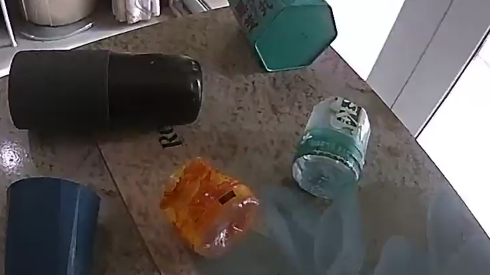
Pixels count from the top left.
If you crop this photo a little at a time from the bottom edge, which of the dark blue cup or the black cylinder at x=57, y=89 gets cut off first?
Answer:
the dark blue cup
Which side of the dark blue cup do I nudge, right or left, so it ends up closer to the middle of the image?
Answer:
left
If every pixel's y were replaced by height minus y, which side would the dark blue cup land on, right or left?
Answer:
left
